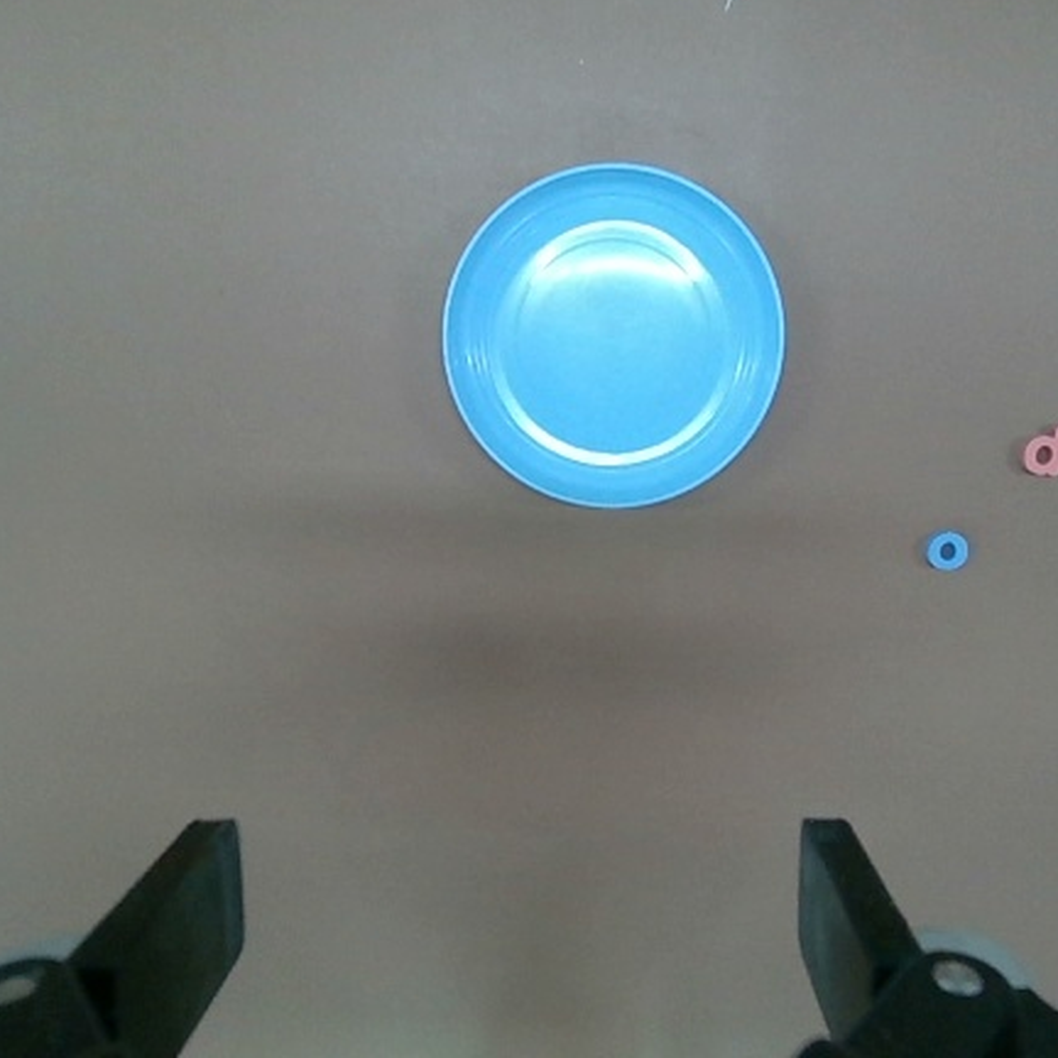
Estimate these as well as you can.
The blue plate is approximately twenty centimetres in width.
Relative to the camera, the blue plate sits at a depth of fifty-seven centimetres.
